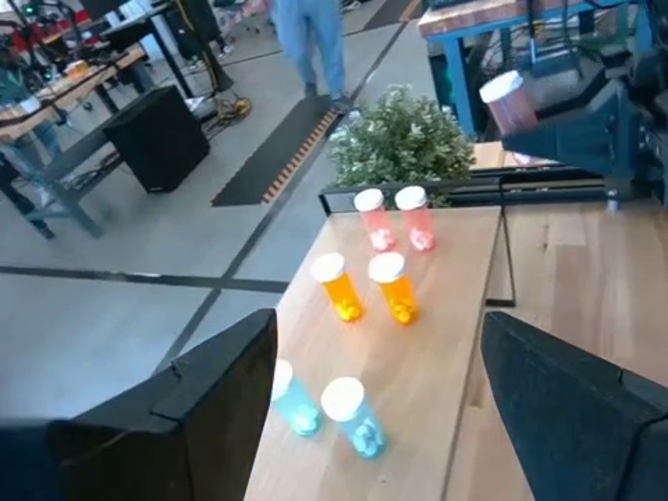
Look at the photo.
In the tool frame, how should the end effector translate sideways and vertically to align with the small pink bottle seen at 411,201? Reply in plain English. Aligning the claw with the small pink bottle seen at 411,201 in the gripper's own frame takes 46 millimeters to the right and 39 millimeters down.
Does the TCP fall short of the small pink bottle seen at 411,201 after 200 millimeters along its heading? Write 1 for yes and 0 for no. 1
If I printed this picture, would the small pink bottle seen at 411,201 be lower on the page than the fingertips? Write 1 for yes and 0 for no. 0.
